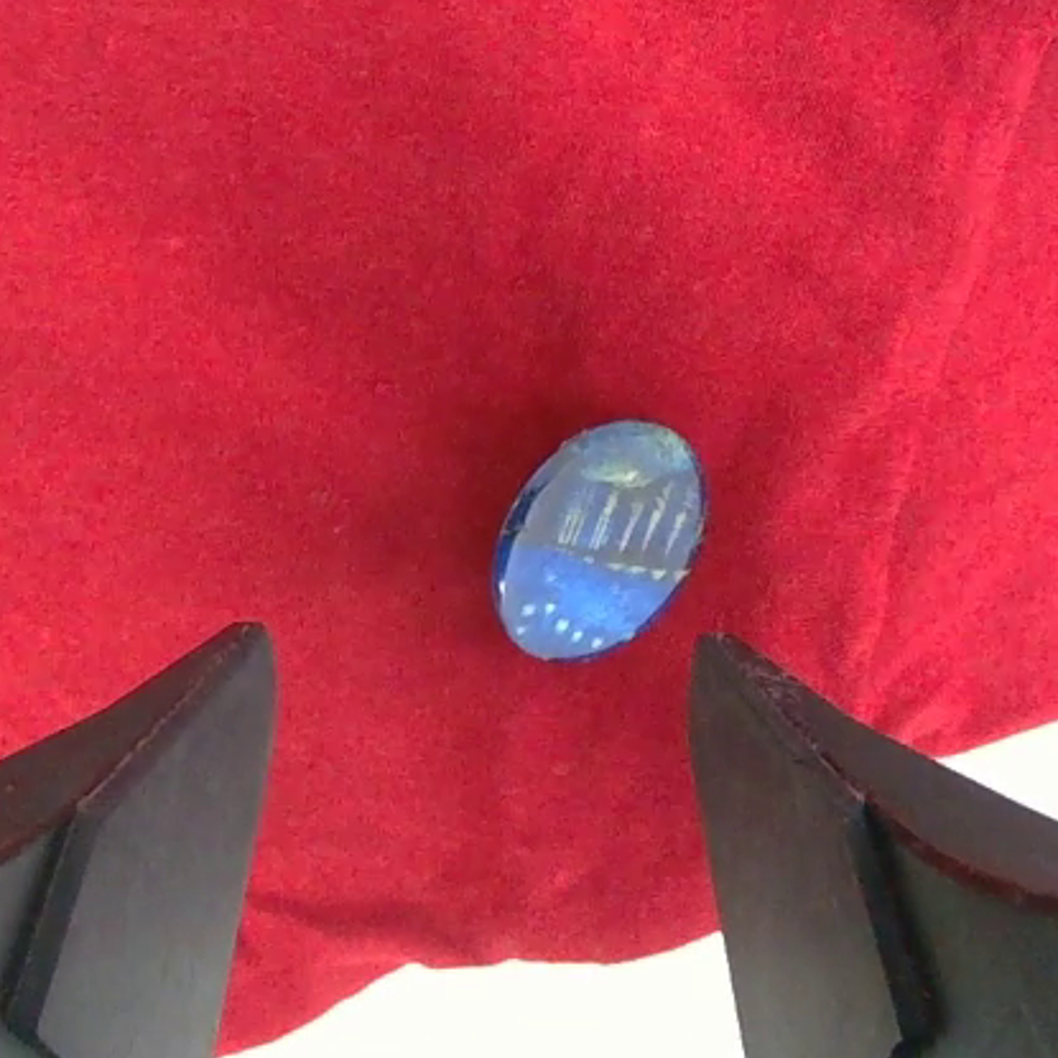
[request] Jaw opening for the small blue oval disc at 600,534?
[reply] 4.3 centimeters
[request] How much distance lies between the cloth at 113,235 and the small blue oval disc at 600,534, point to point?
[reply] 8.6 centimeters
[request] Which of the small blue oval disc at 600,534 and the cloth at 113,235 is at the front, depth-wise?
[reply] the cloth
